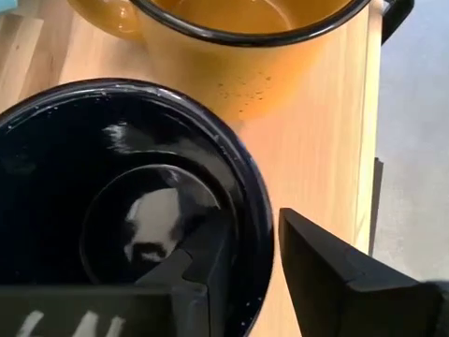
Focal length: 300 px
Question: To point the jaws dead-on at the amber mug, how much should they move horizontally and vertically in the end effector's frame, in cm? Write numbers in words.
Answer: one centimetre to the left, five centimetres up

Question: State the lateral offset of the handle near (398, 15) with respect to the gripper tips. I need it in cm. Write numbers in words.
Answer: twenty centimetres to the right

Question: How much does the wrist need to advance for the fingertips to be even with the handle near (398, 15), in cm? Write numbers in words.
Answer: thirty-two centimetres

